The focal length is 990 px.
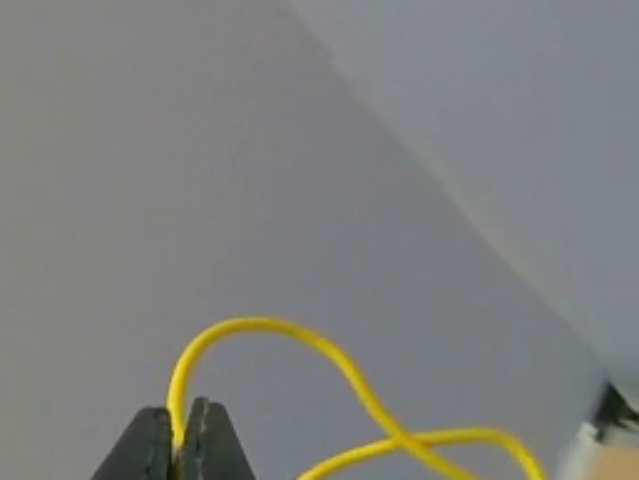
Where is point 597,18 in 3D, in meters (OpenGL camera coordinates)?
(0.079, 0.063, -0.296)

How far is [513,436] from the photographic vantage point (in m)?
0.423

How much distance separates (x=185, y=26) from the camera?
33.8 centimetres

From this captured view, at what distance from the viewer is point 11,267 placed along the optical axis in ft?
0.973

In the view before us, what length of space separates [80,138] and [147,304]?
0.193ft

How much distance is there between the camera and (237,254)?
34.6 centimetres

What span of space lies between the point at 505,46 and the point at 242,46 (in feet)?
0.299

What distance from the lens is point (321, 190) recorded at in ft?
1.212

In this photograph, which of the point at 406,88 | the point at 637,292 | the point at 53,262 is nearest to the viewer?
the point at 53,262

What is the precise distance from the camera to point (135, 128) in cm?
32.5

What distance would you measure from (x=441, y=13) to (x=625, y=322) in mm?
167

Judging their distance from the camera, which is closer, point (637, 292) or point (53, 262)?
point (53, 262)

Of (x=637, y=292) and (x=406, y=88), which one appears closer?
(x=406, y=88)

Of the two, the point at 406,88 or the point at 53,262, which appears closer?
the point at 53,262

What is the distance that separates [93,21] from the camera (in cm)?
31.8

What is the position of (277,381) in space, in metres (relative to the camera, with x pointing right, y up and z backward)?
(-0.016, -0.051, -0.353)

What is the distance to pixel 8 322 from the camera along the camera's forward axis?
0.967ft

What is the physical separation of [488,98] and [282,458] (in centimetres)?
14.6

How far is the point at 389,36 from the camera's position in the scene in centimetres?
34.7

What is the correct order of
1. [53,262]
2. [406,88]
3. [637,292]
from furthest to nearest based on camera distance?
[637,292], [406,88], [53,262]

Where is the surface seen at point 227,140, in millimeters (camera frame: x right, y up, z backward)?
(-33, 34, -346)

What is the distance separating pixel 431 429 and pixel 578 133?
0.428 feet

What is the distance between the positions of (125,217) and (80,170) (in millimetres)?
21
